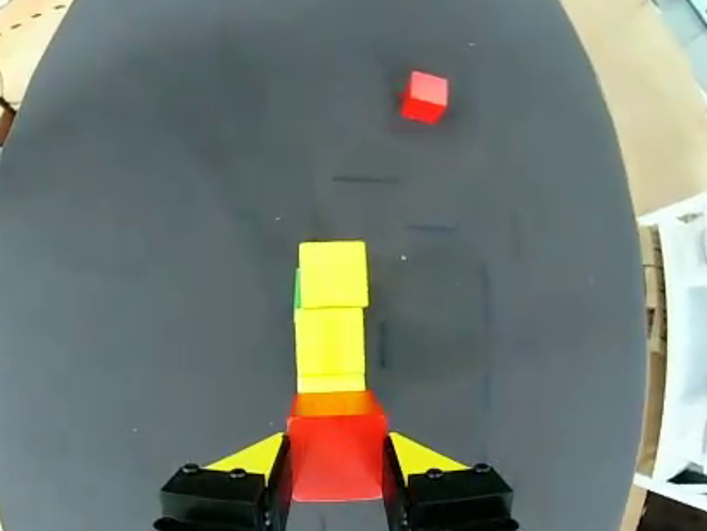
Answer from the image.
Is the yellow cube at (332, 265) too broad to fit between fingers with a 1.8 centimetres opening? Reply YES or NO. YES
As the camera sees it, how much left or right, up or down, and forward or back does the red cube at (429, 92) need to travel to get to the yellow cube at (332, 265)? Measure in cm. 7.1 centimetres to the left; 15.0 centimetres down; 8.2 centimetres back
